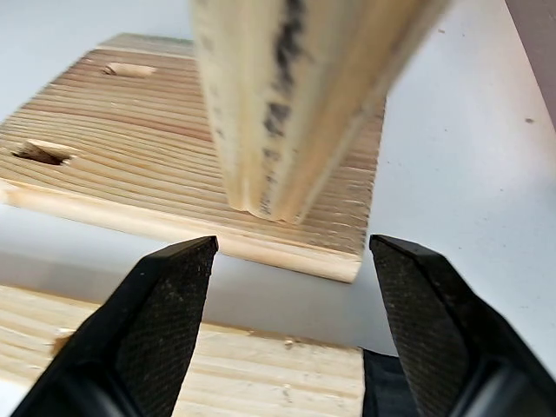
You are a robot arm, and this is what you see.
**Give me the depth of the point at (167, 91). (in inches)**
Approx. 7.2 in.

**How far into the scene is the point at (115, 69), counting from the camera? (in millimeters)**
Approx. 197 mm.

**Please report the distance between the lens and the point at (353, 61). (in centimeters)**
Approx. 6.0 cm.

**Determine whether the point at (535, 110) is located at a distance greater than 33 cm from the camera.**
No.

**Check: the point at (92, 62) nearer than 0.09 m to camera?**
No.

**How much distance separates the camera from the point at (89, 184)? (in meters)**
Approx. 0.141 m.

